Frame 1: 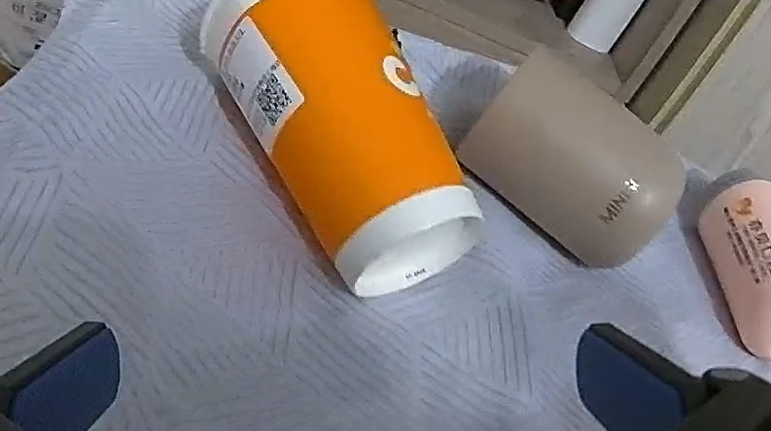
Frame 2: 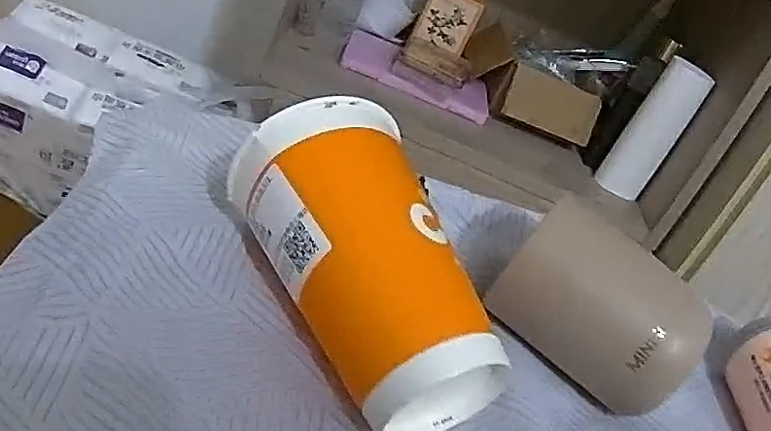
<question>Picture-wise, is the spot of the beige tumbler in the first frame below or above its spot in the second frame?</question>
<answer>above</answer>
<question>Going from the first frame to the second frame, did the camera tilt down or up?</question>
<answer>up</answer>
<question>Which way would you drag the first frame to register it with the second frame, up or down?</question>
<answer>down</answer>
